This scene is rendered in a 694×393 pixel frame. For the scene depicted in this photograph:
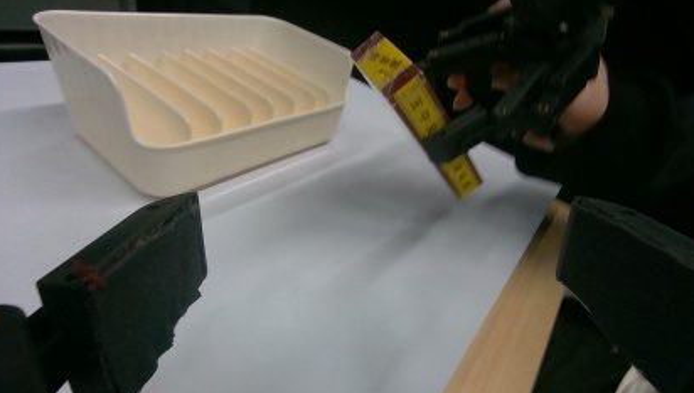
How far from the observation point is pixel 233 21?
0.381m

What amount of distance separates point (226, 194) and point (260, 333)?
0.415ft

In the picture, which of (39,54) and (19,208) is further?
(39,54)

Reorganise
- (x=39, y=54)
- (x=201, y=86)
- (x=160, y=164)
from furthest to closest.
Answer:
(x=39, y=54), (x=201, y=86), (x=160, y=164)

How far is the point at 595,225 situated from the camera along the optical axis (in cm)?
7.8

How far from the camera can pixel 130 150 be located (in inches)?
9.47

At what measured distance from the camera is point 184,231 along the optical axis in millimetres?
80

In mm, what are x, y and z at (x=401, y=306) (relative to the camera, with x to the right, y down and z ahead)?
(37, 74, 246)

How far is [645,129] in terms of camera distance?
10.74 inches

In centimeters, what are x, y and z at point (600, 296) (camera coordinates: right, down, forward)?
(5.4, 2.1, 7.7)

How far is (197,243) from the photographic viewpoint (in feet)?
0.281

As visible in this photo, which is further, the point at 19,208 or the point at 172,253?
the point at 19,208

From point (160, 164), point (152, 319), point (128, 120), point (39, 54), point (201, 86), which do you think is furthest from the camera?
point (39, 54)

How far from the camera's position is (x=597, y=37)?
21.7 cm

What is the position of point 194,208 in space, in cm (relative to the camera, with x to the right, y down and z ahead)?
(-3.5, 0.3, 8.4)

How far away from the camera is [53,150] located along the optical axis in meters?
0.281

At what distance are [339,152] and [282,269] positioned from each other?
18.0 cm

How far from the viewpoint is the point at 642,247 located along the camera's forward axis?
68 millimetres

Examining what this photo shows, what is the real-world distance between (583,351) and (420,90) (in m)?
0.215

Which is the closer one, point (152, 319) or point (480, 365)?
point (152, 319)

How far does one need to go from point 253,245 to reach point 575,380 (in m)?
0.229

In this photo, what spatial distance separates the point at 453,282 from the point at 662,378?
217mm

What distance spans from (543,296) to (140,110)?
34.3 centimetres
